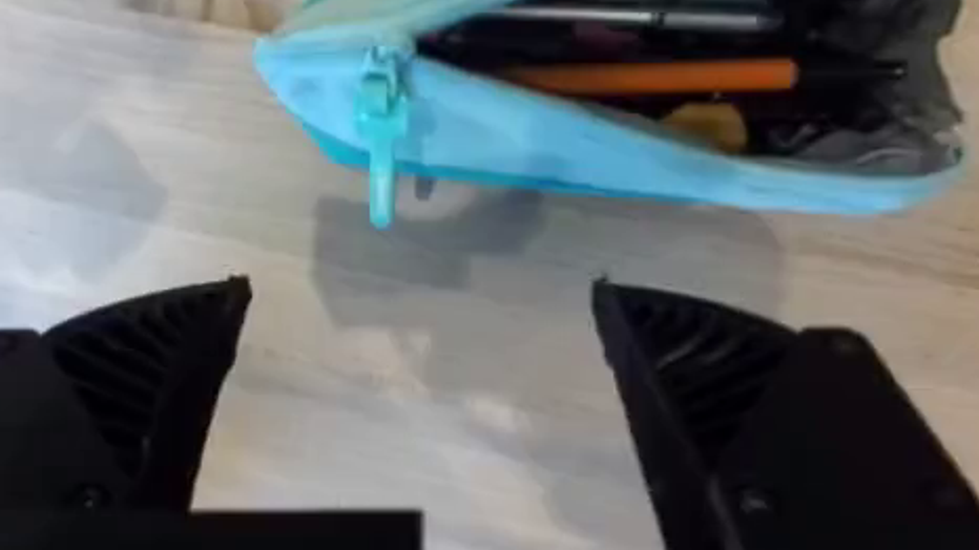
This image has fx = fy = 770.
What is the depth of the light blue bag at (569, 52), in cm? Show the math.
Real size ~ 21.7 cm
Opposite edges: (257, 61), (935, 43)
Size in pixels = sqrt((935 - 257)**2 + (61 - 43)**2) = 678 px
Depth = focal length * real size / size in pixels = 770 * 21.7 / 678 = 24.6 cm
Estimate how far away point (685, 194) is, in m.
0.240
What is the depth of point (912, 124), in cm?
24.7
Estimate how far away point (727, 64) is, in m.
0.254
